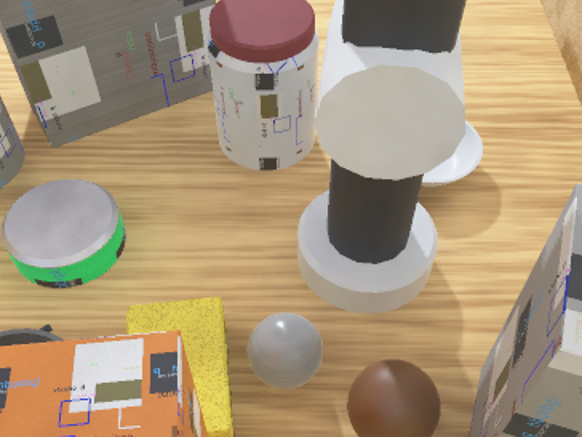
**Work out whether the ball seen at x=394, y=407 or the can seen at x=64, y=232 is the more distant one.
(A) the can
(B) the ball**
A

**Work out whether point x=506, y=383 or point x=64, y=50 is the more distant one.
(A) point x=506, y=383
(B) point x=64, y=50**
B

**Work out whether point x=77, y=200 or point x=522, y=136 is the more distant one.
(A) point x=77, y=200
(B) point x=522, y=136**
B

